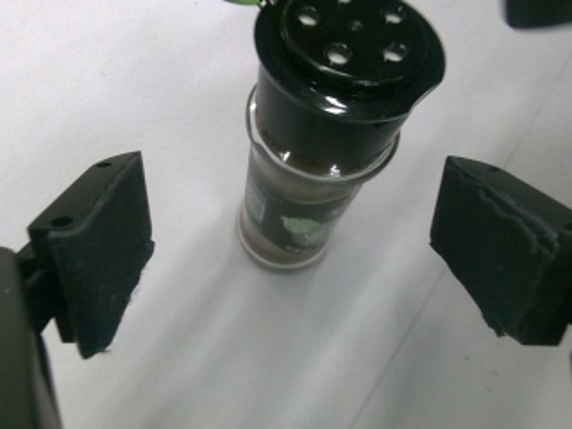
**Question:** Checking: how far is point (x=243, y=288) from my camera right now (inches)? Answer in JSON.
**Answer:** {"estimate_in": 6.3}

**Question:** Who's farther from the camera here, point (x=24, y=210) or point (x=571, y=179)? Answer in JSON.
**Answer:** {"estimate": "point (x=571, y=179)"}

**Question:** Give the depth of point (x=242, y=95) relative to the camera. Answer in inches. Answer in JSON.
**Answer:** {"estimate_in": 8.2}

**Question:** depth from camera for point (x=247, y=186)
Answer in inches. Answer in JSON.
**Answer:** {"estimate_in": 5.1}

